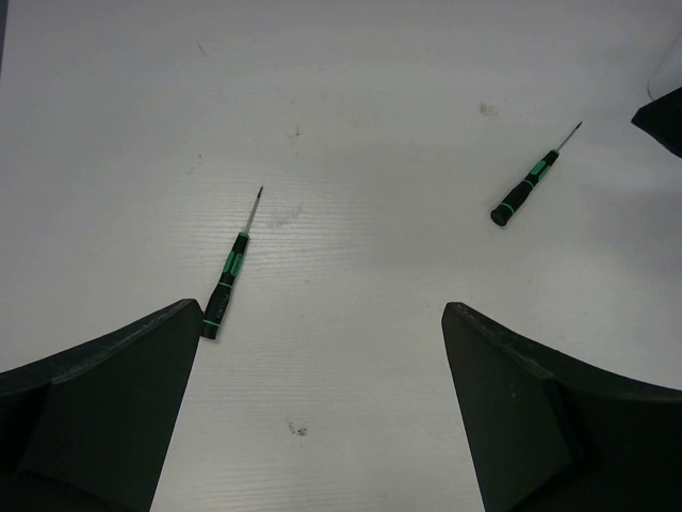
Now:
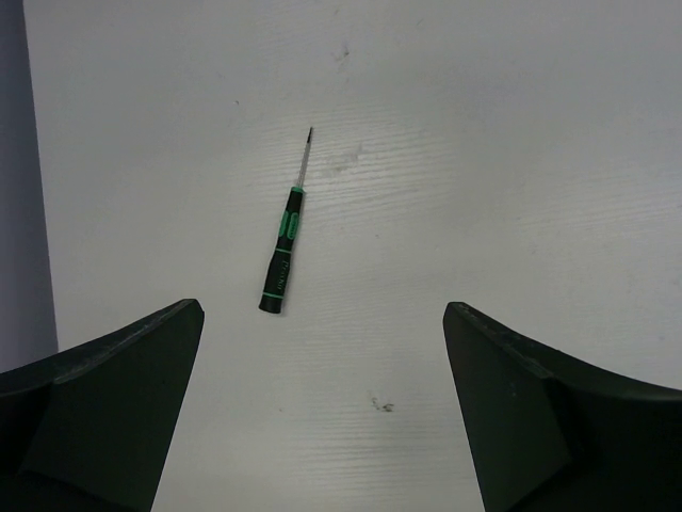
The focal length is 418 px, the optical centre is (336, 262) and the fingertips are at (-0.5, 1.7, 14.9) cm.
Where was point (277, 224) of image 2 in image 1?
[222, 261]
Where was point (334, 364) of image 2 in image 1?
[258, 389]
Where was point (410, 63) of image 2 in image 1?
[347, 150]
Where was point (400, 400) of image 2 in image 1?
[313, 425]
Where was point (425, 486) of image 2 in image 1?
[329, 506]
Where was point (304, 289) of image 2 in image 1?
[238, 320]
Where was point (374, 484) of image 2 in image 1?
[284, 505]
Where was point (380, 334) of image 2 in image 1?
[302, 365]
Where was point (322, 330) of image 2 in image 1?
[251, 358]
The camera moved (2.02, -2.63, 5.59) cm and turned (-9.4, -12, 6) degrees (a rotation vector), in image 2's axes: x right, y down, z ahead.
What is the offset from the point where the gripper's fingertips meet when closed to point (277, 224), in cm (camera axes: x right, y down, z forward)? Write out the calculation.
Match in image 1: (222, 261)
Lens distortion: small
Corrected for the turn = (222, 261) rotated by (9.4, 12, -6) degrees = (308, 200)
Disparity in x = 308 - 277 = 31 px
Pixels from centre = 308 - 336 = -28 px
Depth = (focal length * move right - pixels from centre * move ahead) / disparity = (418 * 2.02 - (-28) * 5.59) / 31 = (844.36 - (-156.52)) / 31 = 1000.88 / 31 = 32.3 cm
Right of the camera = (x - centre x) * depth / focal length = (277 - 336) * 32.3 / 418 = -4.6 cm
Down from the camera = (y - centre y) * depth / focal length = (224 - 262) * 32.3 / 418 = -2.9 cm
Offset = (right, down, depth) - fingertips = (-4.6, -2.9, 32.3) - (-0.5, 1.7, 14.9) = (-4.1, -4.6, 17.4) cm
Is that point where the fingertips would close? no
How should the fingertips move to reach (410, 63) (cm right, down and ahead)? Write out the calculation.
Match in image 1: (347, 150)
Lens distortion: small, but the point shifts too little to triangulate reliably
Estimated depth ≈ 31.0 cm
Right of the camera ≈ 5.6 cm
Down from the camera ≈ -14.9 cm
Offset = (right, down, depth) - fingertips = (5.6, -14.9, 31.0) - (-0.5, 1.7, 14.9) = (6.1, -16.6, 16.1) cm
Is that point where the fingertips would close? no
